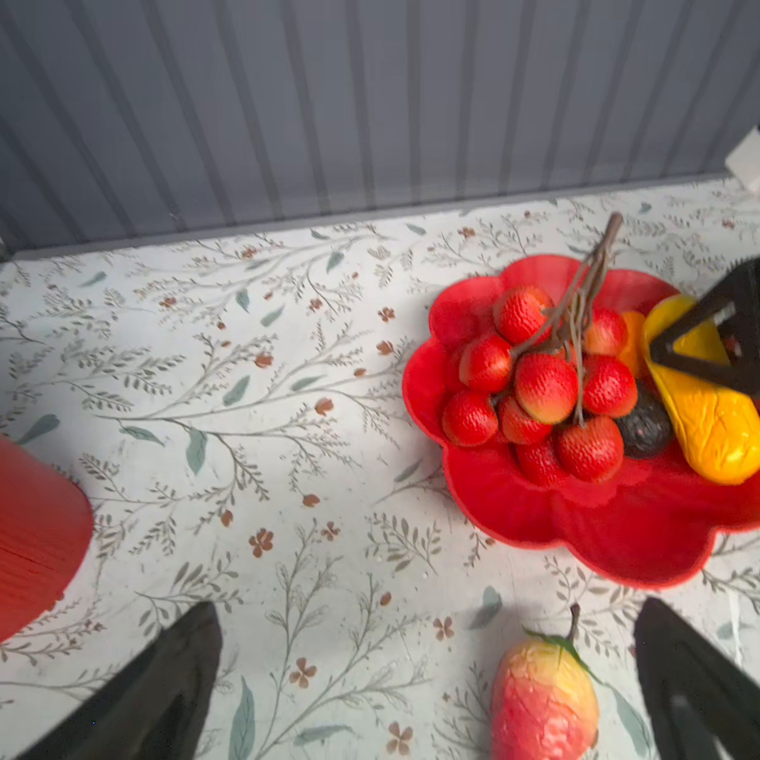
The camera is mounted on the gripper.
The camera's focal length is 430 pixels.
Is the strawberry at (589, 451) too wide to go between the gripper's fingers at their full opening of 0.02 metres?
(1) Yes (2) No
(1) Yes

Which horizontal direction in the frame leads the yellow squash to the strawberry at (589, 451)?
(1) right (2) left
(2) left

